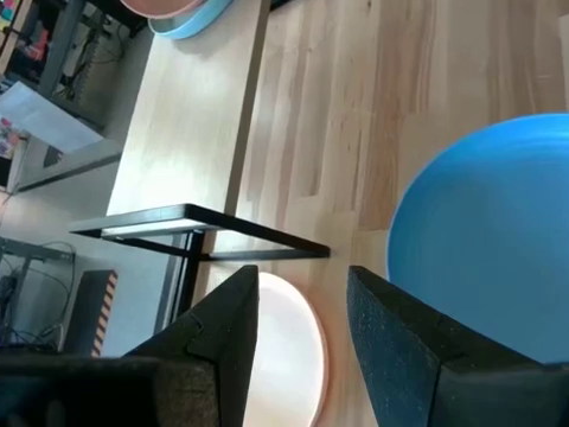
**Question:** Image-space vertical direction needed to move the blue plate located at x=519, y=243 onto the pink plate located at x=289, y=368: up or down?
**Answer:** down

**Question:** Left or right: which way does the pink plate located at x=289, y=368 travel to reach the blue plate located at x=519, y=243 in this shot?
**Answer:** right

